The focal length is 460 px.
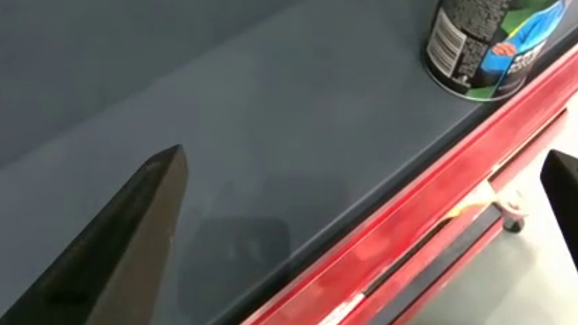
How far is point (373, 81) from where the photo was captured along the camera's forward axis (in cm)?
28.3

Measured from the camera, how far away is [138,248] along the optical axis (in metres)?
0.097

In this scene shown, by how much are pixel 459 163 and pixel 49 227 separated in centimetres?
22.3

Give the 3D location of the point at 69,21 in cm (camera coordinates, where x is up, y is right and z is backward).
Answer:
(9.0, -13.9, -31.5)

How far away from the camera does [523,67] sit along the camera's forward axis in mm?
255

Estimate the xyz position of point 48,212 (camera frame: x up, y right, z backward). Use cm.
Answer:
(-2.6, -12.1, -24.6)

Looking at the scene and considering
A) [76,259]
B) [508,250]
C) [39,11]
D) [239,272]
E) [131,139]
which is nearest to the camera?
[76,259]

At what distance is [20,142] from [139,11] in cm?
11.2

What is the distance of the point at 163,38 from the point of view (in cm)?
30.6

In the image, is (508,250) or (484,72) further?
(508,250)

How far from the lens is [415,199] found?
0.831 feet

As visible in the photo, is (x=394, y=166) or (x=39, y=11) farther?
(x=39, y=11)

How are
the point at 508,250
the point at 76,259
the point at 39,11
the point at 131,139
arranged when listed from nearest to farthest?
the point at 76,259, the point at 131,139, the point at 39,11, the point at 508,250

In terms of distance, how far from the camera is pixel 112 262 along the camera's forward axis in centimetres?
8.9

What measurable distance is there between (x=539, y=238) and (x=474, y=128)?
3.633 ft

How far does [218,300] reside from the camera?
217 mm

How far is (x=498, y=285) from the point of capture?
1124mm

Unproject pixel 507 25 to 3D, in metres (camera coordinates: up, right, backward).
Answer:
(0.068, 0.110, -0.224)

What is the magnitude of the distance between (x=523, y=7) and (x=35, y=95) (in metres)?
0.270

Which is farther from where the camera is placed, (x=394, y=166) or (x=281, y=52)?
(x=281, y=52)

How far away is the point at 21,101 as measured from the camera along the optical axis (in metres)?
0.283

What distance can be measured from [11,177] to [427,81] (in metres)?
0.239

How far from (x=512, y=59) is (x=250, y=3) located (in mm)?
174
